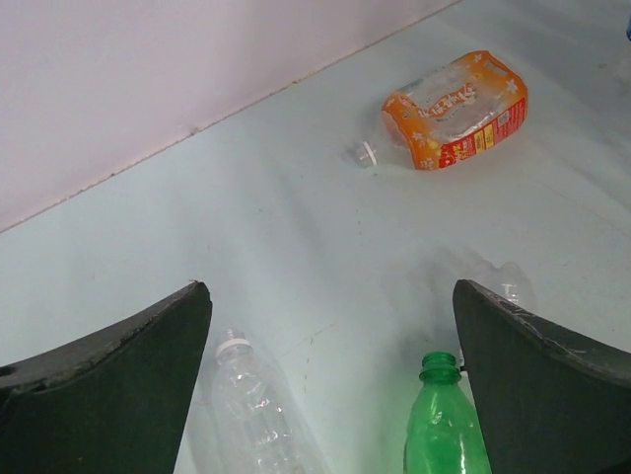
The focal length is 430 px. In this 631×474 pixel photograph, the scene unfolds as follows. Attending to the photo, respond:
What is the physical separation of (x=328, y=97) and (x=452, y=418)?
0.47 metres

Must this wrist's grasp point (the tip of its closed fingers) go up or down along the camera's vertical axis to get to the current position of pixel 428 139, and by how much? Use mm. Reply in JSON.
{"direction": "up", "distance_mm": 123}

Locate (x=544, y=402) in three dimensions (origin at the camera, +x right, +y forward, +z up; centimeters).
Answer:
(4.4, 7.9, -3.2)

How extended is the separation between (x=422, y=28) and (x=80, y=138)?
544 millimetres

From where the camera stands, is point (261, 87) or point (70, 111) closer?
point (70, 111)

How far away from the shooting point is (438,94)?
0.48 metres

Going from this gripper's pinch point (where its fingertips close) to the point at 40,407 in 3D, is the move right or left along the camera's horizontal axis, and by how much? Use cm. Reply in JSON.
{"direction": "left", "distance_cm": 4.7}

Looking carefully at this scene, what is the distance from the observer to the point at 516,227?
41.4 centimetres

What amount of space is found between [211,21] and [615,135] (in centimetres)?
52.1

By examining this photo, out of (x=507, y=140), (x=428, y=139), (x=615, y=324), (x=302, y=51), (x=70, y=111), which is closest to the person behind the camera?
(x=615, y=324)

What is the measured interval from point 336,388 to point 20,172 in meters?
0.54

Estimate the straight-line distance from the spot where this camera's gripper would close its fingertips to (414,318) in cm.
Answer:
26.1

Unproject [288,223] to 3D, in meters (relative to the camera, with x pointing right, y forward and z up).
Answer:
(-0.031, 0.497, 0.015)

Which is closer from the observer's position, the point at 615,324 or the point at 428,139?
the point at 615,324

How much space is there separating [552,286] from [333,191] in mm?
256

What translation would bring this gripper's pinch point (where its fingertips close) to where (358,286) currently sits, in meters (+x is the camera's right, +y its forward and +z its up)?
(0.039, 0.274, -0.032)

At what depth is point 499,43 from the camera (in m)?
0.59

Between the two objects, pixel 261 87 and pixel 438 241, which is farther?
pixel 261 87

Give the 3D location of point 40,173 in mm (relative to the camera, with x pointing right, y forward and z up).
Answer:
(-392, 620, 91)

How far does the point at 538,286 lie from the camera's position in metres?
0.37

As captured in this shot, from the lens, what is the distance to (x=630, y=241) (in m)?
0.38

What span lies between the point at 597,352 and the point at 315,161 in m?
0.48

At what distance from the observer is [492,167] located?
0.47 meters

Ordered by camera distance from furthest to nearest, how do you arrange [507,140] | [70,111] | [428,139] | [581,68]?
1. [70,111]
2. [581,68]
3. [507,140]
4. [428,139]

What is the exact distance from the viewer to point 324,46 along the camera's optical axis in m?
0.67

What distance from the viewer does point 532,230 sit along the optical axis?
407 mm

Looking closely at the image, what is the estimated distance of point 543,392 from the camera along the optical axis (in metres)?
0.08
